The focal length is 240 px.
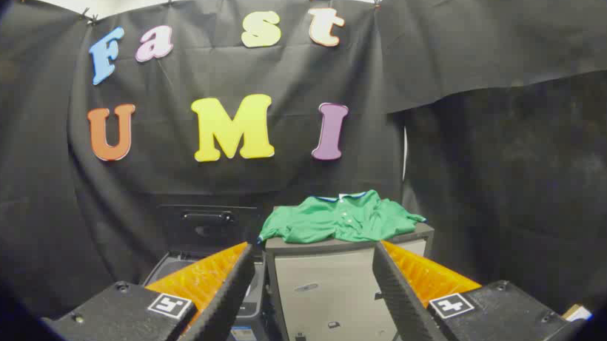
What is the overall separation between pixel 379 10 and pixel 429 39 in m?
0.570

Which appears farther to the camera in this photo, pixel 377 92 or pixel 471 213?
pixel 377 92

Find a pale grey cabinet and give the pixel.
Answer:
[332,312]

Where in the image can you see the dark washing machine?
(251, 334)

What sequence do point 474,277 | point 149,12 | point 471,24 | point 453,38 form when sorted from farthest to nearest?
point 149,12 > point 474,277 > point 453,38 > point 471,24

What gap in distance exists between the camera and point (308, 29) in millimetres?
1015

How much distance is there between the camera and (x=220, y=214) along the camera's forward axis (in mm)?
738

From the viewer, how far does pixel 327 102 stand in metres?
1.070

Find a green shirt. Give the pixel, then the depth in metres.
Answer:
(343, 217), 0.600 metres

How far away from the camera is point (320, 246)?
49.2cm

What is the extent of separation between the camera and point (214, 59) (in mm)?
960

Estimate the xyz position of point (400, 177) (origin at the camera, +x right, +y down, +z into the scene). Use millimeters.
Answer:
(468, 43, 1095)

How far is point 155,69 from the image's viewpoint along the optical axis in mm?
918

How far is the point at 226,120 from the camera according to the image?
99.8 centimetres

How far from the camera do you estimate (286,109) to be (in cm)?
104.5

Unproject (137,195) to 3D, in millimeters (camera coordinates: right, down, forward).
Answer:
(-841, 166, 983)

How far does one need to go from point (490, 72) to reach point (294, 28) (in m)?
0.955

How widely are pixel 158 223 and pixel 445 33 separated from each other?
1558mm

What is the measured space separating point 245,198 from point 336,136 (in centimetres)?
53.7

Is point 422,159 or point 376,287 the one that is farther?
point 422,159
